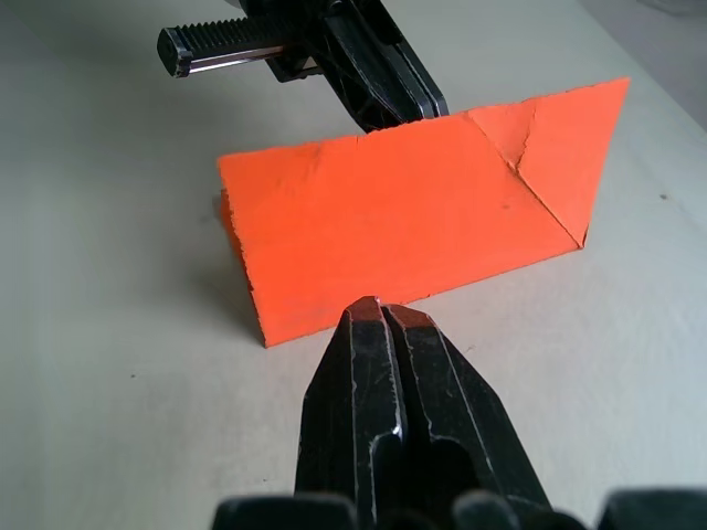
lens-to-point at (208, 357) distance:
15.3 cm.
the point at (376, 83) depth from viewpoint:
14.5 cm.
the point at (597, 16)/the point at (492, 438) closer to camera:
The point at (492, 438).
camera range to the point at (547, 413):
15.2 cm.
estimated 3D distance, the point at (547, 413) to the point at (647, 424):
3.6 cm.
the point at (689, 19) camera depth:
30.3 cm.
